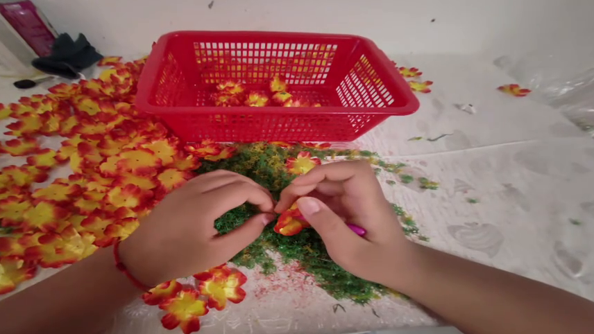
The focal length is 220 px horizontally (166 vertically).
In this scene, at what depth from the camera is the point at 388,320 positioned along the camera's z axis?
220mm

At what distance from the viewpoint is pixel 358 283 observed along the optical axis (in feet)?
0.766

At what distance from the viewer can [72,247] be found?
177mm

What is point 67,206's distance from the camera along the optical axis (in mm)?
203

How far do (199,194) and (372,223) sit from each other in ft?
0.421

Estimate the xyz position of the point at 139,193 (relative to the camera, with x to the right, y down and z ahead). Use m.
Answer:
(-0.180, 0.038, 0.217)

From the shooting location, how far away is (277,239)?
0.241 meters

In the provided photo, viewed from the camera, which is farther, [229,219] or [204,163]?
[204,163]

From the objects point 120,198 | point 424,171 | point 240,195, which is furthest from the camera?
point 424,171

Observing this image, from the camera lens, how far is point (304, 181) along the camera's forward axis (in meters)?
0.175

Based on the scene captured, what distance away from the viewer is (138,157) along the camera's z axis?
242mm

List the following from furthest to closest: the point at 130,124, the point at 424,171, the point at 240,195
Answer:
the point at 424,171, the point at 130,124, the point at 240,195

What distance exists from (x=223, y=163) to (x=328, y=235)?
0.199m

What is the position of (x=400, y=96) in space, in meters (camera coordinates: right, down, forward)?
(0.123, -0.113, 0.339)

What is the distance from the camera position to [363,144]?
41.1 cm

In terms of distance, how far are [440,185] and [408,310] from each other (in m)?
0.234

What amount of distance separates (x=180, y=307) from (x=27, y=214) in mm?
232

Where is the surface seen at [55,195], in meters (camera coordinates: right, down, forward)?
(-0.301, 0.042, 0.211)

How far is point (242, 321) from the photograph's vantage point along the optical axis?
0.179m

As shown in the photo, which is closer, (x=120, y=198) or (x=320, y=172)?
(x=320, y=172)

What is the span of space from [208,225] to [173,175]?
0.144 metres

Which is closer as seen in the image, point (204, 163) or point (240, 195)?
point (240, 195)

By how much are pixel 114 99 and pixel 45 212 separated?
11.15 inches
